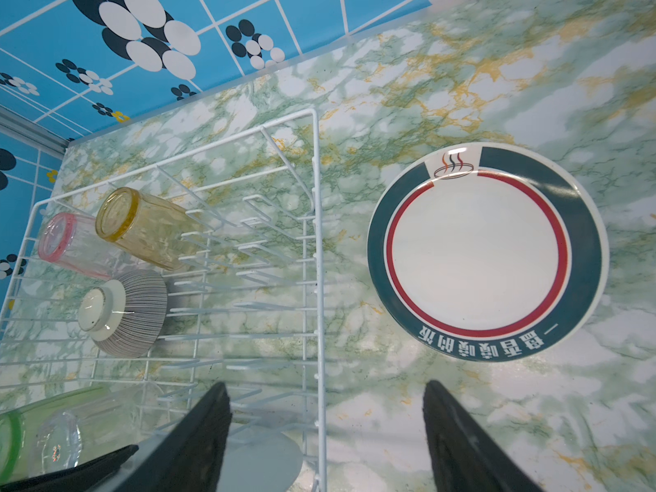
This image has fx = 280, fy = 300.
the green tumbler at (32, 427) to the surface at (114, 380) straight line:
0.083 m
distance the surface at (423, 131) to the surface at (194, 251):
0.346 m
the green tumbler at (32, 427) depth from viewpoint:
0.289 m
farther of the surface at (38, 57) and the surface at (475, 163):
the surface at (38, 57)
the surface at (194, 251) vs the surface at (416, 313) closest:
the surface at (416, 313)
